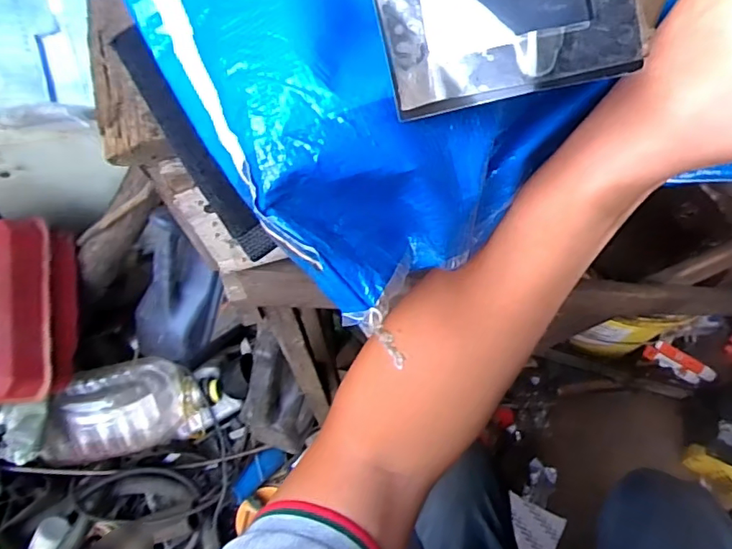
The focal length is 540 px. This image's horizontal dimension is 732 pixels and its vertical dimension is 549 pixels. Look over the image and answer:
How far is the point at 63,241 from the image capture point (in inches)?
31.30

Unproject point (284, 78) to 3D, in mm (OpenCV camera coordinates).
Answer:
(-27, -66, 184)

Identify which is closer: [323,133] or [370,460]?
[323,133]

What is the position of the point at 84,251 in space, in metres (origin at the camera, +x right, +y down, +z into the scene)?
(-0.405, -0.034, 0.818)

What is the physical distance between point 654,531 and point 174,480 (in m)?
0.75

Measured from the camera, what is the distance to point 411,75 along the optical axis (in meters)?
0.18

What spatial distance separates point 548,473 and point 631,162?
0.87 metres

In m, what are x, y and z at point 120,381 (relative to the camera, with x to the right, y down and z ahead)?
(-0.394, 0.173, 0.908)

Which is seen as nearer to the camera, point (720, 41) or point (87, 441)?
point (720, 41)

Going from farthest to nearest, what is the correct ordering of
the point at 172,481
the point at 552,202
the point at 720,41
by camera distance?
the point at 172,481 → the point at 552,202 → the point at 720,41

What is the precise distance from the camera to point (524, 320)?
0.840ft

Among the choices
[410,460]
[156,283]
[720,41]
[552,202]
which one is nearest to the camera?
[720,41]

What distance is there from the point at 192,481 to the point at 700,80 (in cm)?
96.8

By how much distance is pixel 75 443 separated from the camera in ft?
3.07

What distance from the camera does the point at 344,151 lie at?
0.611 feet

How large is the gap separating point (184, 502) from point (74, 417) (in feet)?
0.74

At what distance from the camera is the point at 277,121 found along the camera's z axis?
18.5 cm

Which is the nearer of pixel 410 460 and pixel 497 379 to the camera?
pixel 497 379

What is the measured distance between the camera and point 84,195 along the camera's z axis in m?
0.94

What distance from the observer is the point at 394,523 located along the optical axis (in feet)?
1.00

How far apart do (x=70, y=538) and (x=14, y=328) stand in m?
0.40

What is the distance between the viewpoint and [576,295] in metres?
0.54

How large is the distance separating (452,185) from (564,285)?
0.09 m
